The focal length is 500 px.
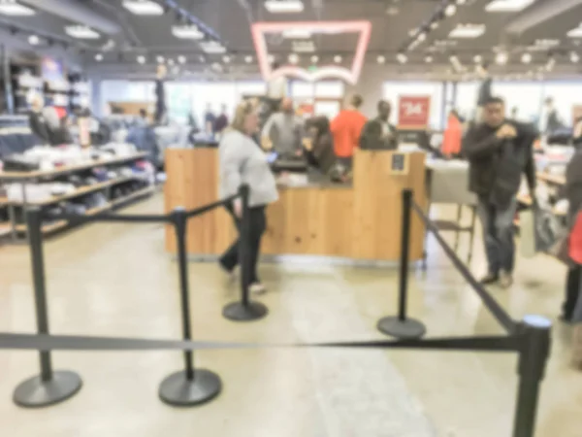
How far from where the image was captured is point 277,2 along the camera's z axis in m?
9.32

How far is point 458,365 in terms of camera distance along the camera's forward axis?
2984mm

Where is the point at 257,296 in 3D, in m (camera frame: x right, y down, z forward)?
(-0.28, 0.64, 4.09)

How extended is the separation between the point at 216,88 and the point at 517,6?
39.6ft

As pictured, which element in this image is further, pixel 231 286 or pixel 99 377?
pixel 231 286

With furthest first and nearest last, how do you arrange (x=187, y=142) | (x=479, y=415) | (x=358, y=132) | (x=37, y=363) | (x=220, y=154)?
1. (x=187, y=142)
2. (x=358, y=132)
3. (x=220, y=154)
4. (x=37, y=363)
5. (x=479, y=415)

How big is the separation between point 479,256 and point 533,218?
150 cm

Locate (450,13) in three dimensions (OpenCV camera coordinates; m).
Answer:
(2.88, -3.70, 8.96)

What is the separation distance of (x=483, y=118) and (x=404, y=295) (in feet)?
5.86

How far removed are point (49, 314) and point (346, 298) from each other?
2.28 meters

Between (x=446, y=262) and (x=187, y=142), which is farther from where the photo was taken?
(x=187, y=142)

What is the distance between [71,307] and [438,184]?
11.8 feet

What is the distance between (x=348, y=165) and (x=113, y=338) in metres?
4.97

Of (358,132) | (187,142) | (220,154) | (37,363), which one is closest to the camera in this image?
(37,363)

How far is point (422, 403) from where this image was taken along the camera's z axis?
2.60 meters

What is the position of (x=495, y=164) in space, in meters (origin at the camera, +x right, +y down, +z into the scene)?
(1.67, -0.44, 4.07)

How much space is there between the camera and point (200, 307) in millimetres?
3844

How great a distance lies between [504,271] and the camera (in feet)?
14.4

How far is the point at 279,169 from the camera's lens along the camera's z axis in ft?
17.6

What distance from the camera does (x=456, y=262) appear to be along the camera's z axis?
209cm

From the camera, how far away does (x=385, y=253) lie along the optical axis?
480cm

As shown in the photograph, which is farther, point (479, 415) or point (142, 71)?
point (142, 71)

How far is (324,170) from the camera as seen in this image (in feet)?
17.9
